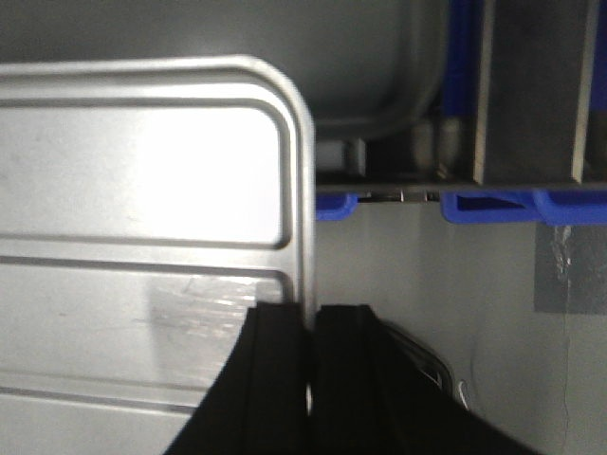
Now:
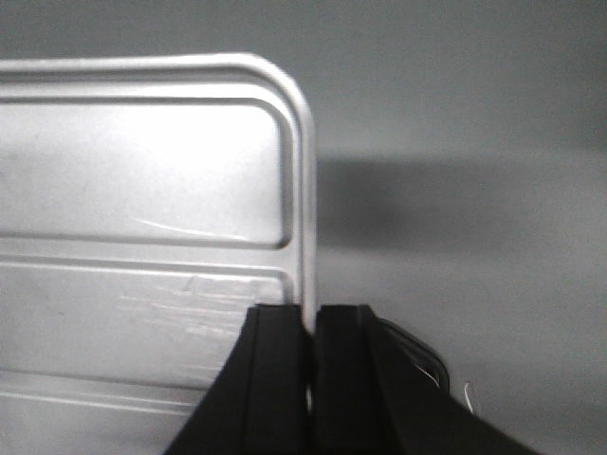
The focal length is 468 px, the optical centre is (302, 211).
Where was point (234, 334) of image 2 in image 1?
[234, 334]
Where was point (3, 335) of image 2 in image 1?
[5, 337]
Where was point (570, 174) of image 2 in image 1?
hidden
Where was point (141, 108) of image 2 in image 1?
[143, 113]
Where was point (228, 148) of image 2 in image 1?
[228, 153]
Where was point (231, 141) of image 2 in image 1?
[232, 146]
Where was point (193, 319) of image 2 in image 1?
[193, 322]
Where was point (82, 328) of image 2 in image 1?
[84, 331]
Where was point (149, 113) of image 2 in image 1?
[150, 118]
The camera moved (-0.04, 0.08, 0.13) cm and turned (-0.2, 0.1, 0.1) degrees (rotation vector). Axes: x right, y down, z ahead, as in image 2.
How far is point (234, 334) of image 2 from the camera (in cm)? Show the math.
In image 1: (234, 334)
Lens distortion: small
Without the rotation = (234, 334) rotated by (0.2, -0.1, -0.1) degrees = (233, 332)
Shift in y = 332 − 334 = -2 px, too small to triangulate
Depth by eye ≈ 13.9 cm
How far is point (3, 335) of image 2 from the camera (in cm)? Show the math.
In image 1: (5, 337)
Lens distortion: small
Without the rotation = (5, 337) rotated by (0.2, -0.1, -0.1) degrees = (4, 336)
Shift in x = 4 − 3 = 1 px, too small to triangulate
Depth by eye ≈ 15.3 cm
